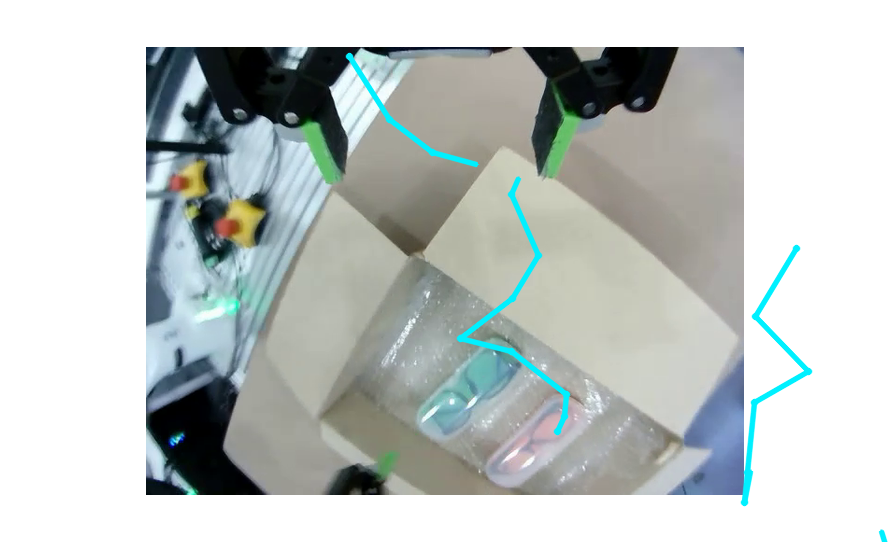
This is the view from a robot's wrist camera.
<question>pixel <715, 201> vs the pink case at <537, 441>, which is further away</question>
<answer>the pink case at <537, 441></answer>
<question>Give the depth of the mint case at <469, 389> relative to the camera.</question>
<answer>38.8 cm</answer>
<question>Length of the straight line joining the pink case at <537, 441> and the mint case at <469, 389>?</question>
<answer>11.4 cm</answer>
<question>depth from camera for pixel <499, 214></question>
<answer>30.0 cm</answer>
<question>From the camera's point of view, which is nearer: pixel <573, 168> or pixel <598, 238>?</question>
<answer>pixel <598, 238></answer>
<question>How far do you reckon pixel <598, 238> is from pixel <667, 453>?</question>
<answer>24.7 cm</answer>
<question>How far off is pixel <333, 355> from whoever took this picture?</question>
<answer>34.4 cm</answer>
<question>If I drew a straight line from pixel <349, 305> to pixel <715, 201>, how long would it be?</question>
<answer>43.6 cm</answer>
